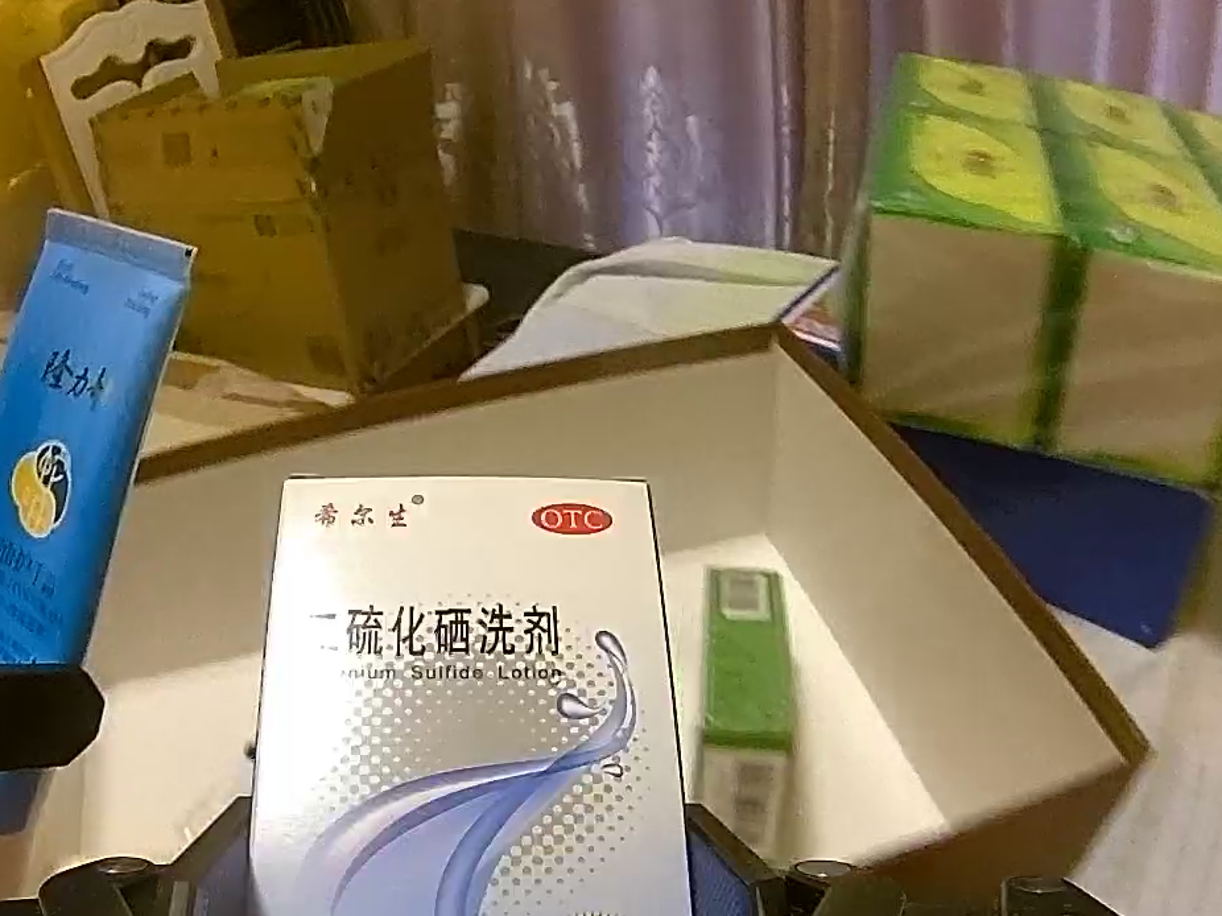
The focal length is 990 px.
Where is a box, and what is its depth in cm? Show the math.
Pixel: (469, 789)
Endpoints: (255, 787), (682, 799)
Apparent size = √((682 - 255)² + (799 - 787)²) = 427 px
True size ≈ 5.5 cm
Depth = focal length × true size / apparent size = 990 × 5.5 / 427 = 12.8 cm
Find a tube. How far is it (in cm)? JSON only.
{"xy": [94, 330], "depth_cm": 16.7}
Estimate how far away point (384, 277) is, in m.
1.200
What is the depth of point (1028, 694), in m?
0.268
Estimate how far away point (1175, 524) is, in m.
0.336
